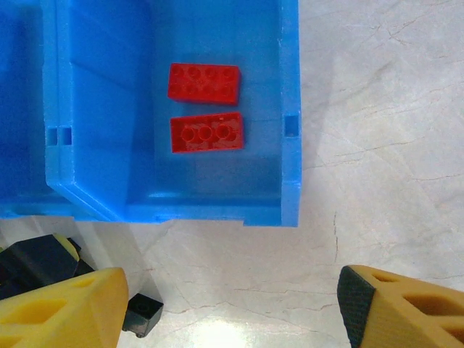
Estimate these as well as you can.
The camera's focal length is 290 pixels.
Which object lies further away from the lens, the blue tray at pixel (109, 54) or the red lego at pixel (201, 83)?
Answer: red lego
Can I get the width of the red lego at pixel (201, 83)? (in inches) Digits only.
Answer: 1.3
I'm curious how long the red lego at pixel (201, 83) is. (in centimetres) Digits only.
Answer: 6.4
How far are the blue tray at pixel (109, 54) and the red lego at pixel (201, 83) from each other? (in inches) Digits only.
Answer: 3.1
